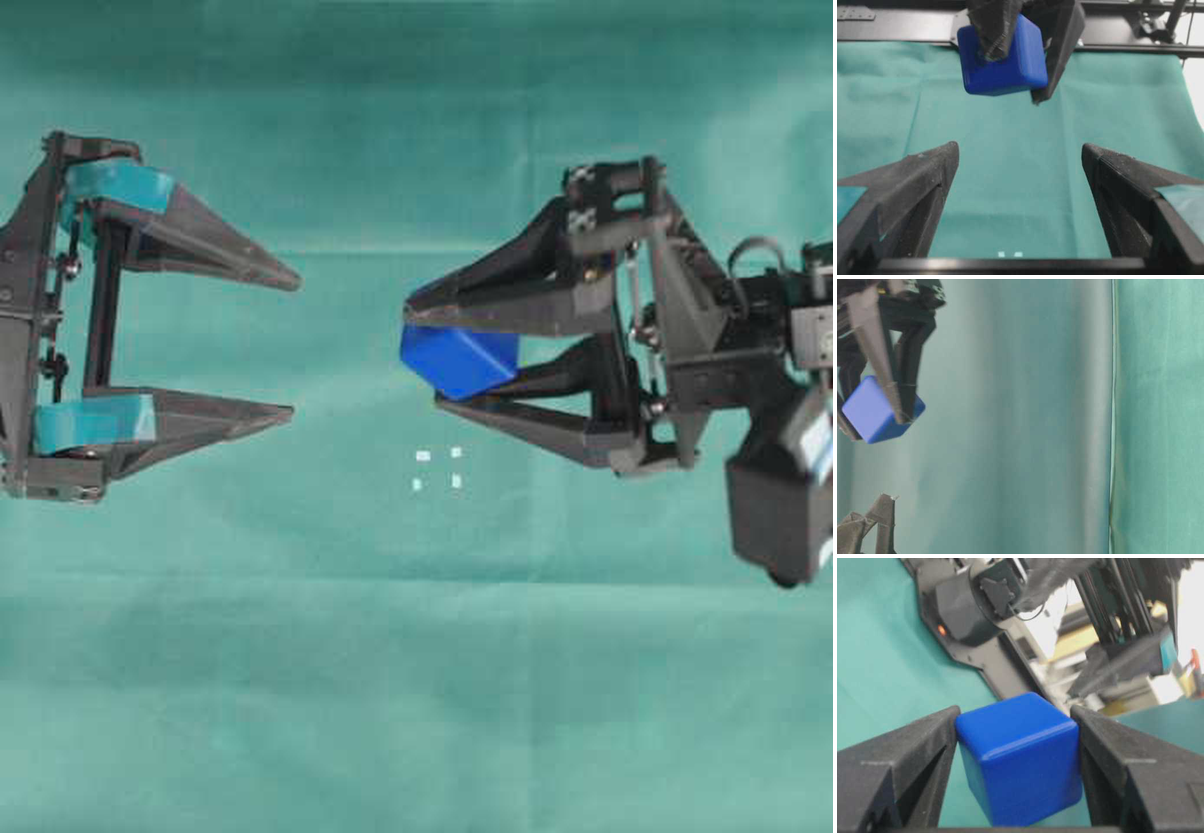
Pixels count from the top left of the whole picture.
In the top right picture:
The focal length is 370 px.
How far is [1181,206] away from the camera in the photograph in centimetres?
9.2

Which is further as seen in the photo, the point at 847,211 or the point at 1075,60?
the point at 1075,60

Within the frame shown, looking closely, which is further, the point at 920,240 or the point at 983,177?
the point at 983,177

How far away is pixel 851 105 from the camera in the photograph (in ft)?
1.911

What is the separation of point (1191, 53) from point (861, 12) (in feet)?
2.195

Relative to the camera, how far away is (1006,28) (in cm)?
17.0

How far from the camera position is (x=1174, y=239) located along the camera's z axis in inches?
3.48

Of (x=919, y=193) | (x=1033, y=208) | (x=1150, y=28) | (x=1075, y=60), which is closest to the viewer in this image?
(x=919, y=193)

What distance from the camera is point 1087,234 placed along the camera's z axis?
17.92 inches

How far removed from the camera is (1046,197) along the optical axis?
487 mm

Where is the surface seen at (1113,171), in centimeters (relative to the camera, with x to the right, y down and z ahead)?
(3.4, 1.2, 12.5)

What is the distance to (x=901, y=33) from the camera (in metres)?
0.719

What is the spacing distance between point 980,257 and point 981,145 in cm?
17.0

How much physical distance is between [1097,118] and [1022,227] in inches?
8.95

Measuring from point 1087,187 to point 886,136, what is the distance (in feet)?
0.997

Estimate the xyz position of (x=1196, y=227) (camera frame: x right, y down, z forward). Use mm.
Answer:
(45, 23, 89)

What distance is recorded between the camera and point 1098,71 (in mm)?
658
